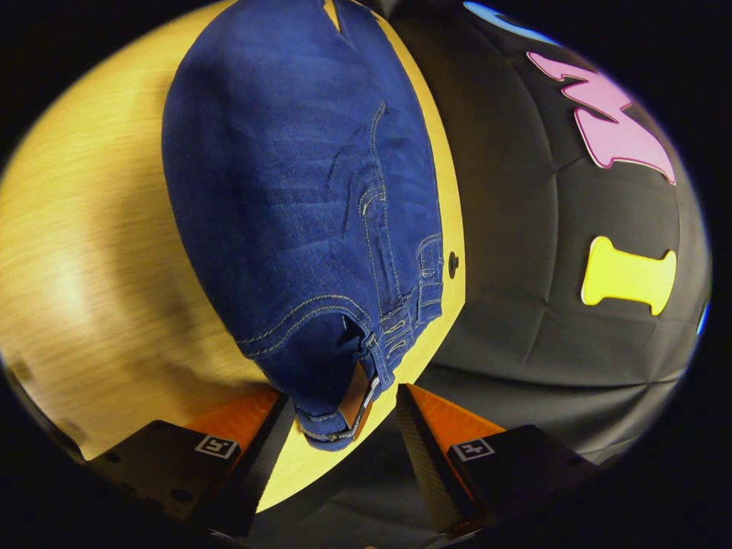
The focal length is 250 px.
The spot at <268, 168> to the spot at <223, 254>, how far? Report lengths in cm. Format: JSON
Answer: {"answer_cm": 5.2}
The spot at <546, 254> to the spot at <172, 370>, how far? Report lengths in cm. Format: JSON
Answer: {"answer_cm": 57.2}
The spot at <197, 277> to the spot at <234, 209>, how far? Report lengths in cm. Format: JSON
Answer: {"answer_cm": 3.7}
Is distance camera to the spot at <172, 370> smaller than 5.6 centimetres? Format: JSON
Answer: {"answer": false}
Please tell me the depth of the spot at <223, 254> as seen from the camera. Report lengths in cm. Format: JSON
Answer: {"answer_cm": 8.9}
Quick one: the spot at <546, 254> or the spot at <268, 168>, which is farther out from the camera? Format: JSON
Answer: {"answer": "spot at <546, 254>"}
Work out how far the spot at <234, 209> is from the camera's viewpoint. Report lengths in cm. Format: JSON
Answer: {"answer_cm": 9.0}
